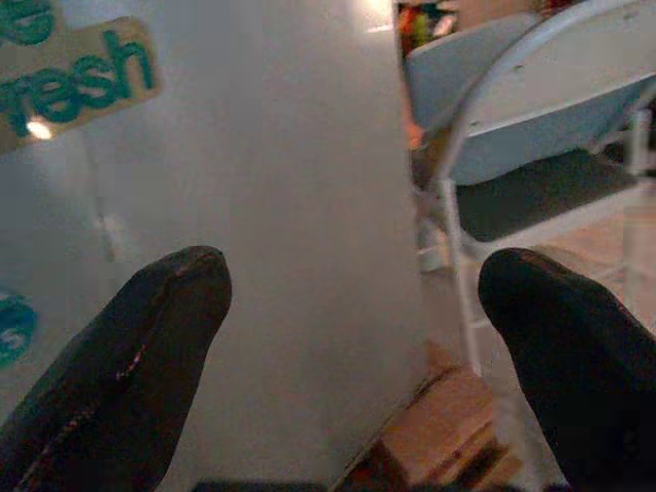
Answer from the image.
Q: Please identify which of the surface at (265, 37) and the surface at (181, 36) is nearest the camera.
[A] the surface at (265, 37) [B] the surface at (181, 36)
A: B
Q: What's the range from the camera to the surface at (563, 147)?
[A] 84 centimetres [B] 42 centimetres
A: A
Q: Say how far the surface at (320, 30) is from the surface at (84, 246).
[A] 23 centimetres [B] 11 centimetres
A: A
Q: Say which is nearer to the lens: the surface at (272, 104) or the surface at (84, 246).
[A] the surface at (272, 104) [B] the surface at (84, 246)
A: B
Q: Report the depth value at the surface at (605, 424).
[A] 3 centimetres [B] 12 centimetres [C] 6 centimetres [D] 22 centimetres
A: C
